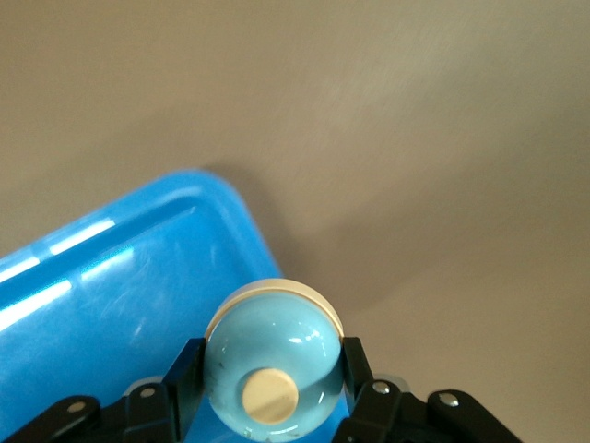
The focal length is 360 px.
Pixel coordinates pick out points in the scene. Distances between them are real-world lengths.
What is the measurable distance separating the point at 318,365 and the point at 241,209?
114 mm

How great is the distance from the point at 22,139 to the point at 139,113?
0.079 meters

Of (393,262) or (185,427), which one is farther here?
(393,262)

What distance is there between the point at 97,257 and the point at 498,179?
285 millimetres

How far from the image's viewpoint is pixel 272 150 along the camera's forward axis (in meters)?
0.244

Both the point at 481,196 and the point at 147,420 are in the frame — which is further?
the point at 481,196

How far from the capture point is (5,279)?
0.208m

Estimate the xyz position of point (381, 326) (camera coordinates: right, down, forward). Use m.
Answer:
(0.062, 0.076, 0.261)

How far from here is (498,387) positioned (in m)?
0.270

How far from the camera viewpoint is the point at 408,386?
258 millimetres

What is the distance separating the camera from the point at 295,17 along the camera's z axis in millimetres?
237

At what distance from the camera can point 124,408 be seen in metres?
0.112

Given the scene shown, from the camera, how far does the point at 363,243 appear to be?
0.254 meters

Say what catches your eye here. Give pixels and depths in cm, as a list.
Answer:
- light blue bell (272, 355): 12.2 cm

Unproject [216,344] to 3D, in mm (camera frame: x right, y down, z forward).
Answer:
(-29, 44, 129)

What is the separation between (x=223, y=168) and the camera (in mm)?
243

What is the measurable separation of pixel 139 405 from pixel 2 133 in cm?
22.6

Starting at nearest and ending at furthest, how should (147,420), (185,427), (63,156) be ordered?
(147,420) < (185,427) < (63,156)
